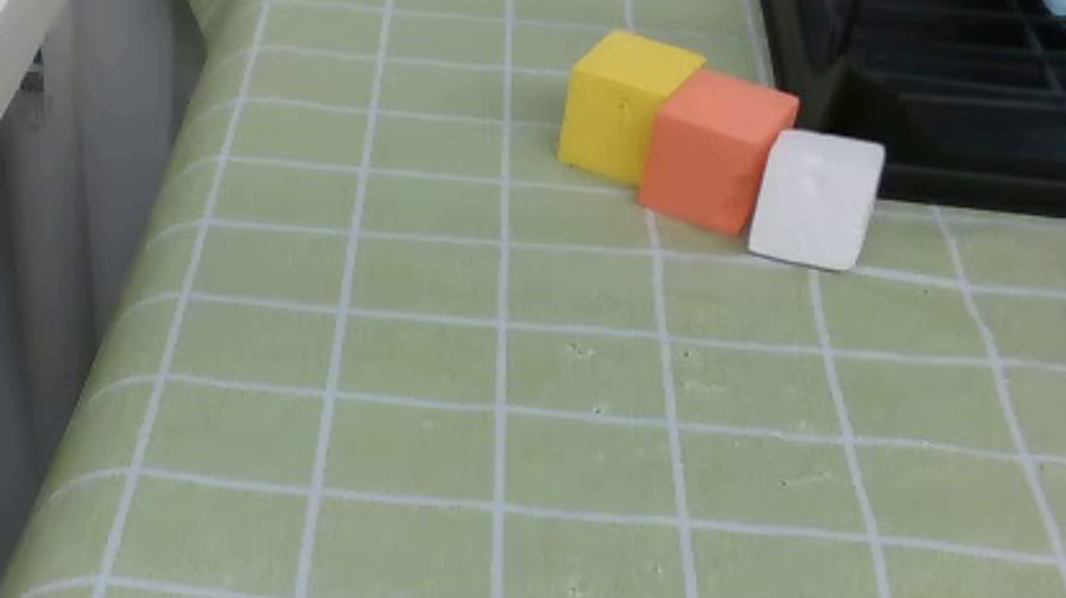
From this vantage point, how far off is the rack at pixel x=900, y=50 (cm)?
55 centimetres
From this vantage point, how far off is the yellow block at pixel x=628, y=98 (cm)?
51 centimetres
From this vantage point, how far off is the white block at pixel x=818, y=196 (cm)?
48 centimetres
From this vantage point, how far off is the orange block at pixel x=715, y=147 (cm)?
49 centimetres
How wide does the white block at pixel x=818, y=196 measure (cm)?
3 centimetres
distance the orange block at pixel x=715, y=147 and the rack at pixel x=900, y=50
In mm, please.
105 millimetres
